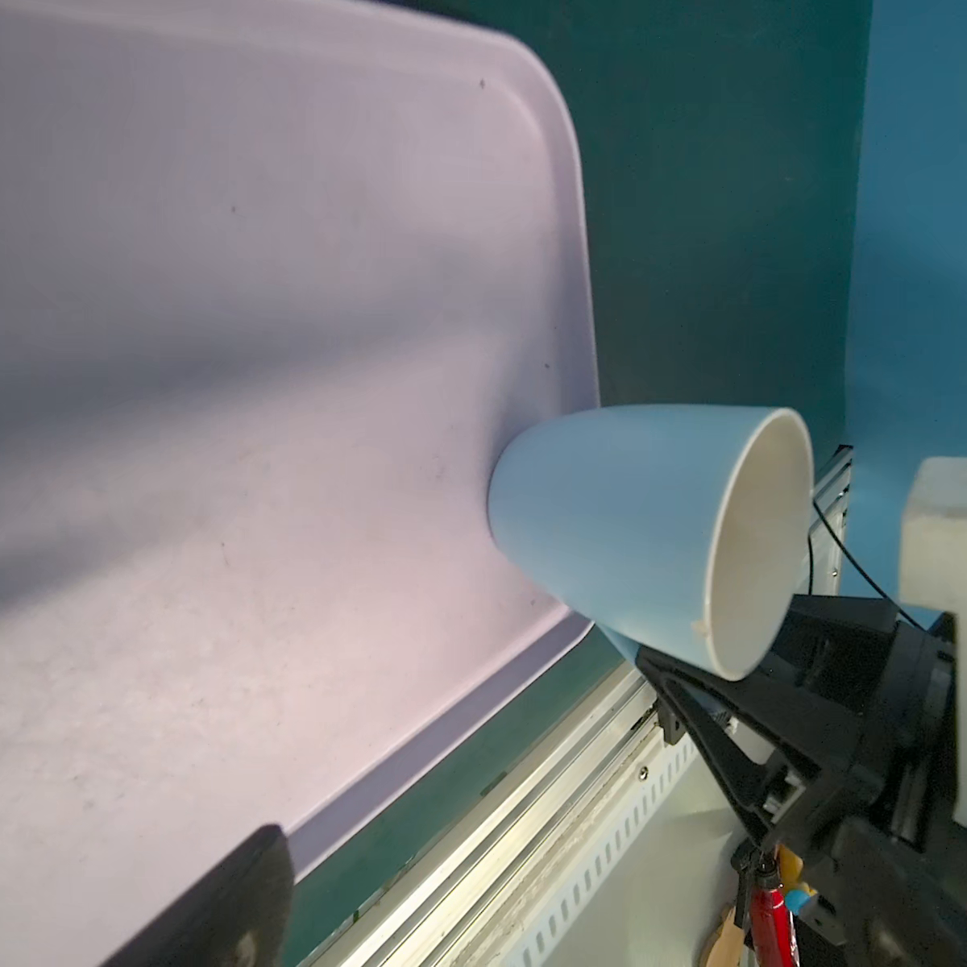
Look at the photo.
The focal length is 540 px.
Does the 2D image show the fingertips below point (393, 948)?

nope

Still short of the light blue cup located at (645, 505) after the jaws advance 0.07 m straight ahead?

yep

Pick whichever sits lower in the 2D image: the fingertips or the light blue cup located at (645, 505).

the fingertips

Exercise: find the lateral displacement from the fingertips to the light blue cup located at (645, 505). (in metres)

right: 0.028 m

